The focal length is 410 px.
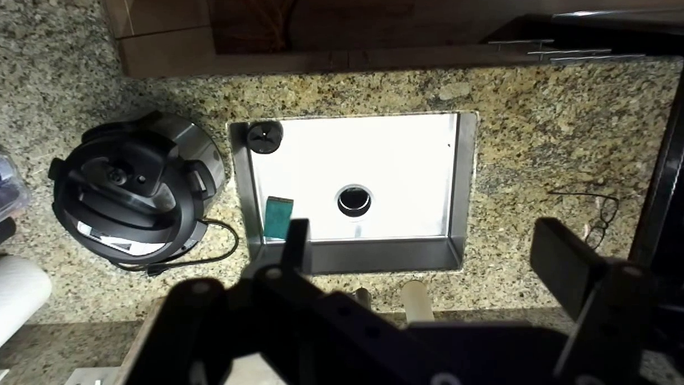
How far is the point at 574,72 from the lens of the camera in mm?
796

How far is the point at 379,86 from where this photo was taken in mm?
813

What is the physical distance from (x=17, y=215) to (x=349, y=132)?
0.784 m

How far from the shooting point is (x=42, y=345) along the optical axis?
3.203ft

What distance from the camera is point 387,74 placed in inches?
31.58

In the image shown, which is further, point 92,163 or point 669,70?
point 669,70

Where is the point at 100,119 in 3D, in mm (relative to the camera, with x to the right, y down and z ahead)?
(-500, -151, 858)

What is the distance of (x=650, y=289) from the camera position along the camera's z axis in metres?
0.107

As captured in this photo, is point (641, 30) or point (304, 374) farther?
point (641, 30)

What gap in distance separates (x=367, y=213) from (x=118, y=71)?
654 mm

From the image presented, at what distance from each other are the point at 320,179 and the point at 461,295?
46.6 centimetres

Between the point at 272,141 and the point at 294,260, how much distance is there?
2.964ft

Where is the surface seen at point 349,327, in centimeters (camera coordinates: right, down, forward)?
(0.2, 2.8, 8.6)

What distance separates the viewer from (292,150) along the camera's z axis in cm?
102.9

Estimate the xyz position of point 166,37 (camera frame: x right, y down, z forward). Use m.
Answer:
(-0.456, -0.404, 1.075)

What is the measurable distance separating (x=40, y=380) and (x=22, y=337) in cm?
19.0

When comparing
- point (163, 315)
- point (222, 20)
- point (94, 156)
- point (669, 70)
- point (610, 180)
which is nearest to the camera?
point (163, 315)

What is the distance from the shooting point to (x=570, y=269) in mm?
132

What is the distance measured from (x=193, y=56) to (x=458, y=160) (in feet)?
2.562

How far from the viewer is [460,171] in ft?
3.187

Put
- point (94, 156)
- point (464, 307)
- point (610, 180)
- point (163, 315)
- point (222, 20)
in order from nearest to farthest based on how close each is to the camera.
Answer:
point (163, 315) < point (94, 156) < point (610, 180) < point (464, 307) < point (222, 20)

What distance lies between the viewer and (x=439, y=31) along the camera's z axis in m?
1.505

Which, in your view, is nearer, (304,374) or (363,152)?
(304,374)
